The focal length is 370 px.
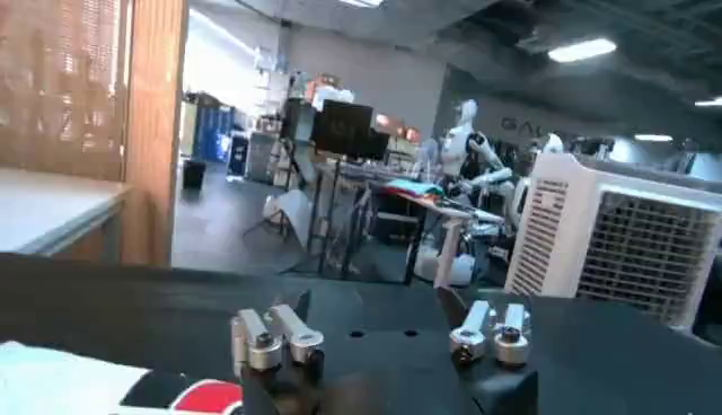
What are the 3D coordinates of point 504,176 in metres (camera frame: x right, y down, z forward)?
(1.120, -0.239, 2.843)

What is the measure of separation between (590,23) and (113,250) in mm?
7126

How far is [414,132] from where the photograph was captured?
7.394 meters

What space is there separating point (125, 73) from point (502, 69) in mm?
7251

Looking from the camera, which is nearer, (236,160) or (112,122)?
(112,122)

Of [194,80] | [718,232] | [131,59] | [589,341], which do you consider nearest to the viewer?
[589,341]

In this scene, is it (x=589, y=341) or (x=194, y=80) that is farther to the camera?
(x=194, y=80)

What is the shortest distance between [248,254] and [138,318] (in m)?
2.646

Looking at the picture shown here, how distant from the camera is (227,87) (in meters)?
6.579

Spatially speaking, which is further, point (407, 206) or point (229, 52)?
point (229, 52)

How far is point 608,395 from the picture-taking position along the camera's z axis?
0.461 m

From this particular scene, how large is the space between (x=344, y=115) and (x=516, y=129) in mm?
6037

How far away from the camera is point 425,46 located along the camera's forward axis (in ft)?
23.290

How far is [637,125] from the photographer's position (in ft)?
24.115

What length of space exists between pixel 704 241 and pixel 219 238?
3.115m

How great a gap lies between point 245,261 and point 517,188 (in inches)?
77.45

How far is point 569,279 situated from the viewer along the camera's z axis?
1.362m

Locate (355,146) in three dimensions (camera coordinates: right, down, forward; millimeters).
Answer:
(-15, -387, 2343)

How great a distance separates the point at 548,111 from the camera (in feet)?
23.993

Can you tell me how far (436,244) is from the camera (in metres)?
3.255

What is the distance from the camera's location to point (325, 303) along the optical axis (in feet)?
1.820

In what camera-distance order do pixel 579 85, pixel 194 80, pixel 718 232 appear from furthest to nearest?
pixel 579 85
pixel 194 80
pixel 718 232

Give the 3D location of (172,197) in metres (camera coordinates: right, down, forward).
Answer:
(-0.487, -0.026, 0.970)
